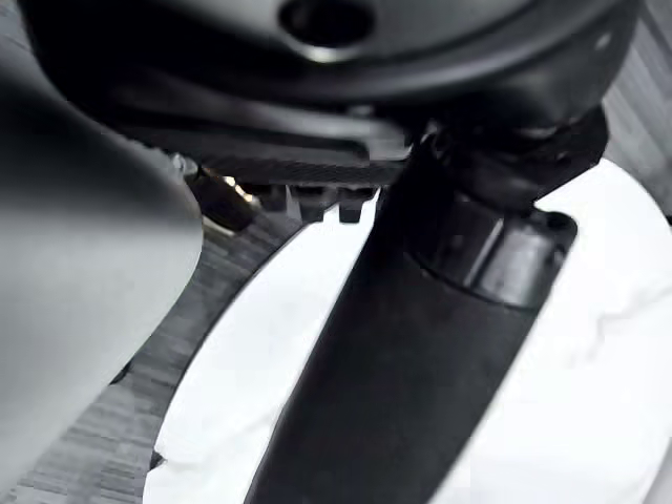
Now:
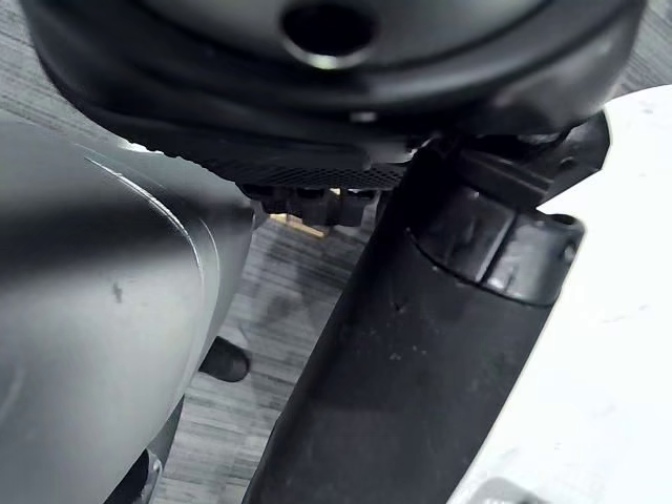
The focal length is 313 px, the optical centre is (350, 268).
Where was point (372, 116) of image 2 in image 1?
on the gripper
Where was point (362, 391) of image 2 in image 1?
moved
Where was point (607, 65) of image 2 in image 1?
on the gripper
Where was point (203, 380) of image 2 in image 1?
hidden
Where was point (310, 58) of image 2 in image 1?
moved
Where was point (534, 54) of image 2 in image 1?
on the gripper
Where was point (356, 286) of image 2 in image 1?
on the gripper
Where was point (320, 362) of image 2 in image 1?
on the gripper
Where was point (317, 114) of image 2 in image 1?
on the gripper
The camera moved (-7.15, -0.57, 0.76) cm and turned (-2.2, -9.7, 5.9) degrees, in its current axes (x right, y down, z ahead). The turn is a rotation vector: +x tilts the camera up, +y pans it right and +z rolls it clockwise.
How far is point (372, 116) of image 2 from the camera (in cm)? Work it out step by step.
In image 1: it moves with the camera, so can't triangulate
Estimated depth ≈ 4.9 cm
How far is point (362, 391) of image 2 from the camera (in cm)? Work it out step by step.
In image 1: it moved, so can't triangulate
Estimated depth ≈ 6.6 cm
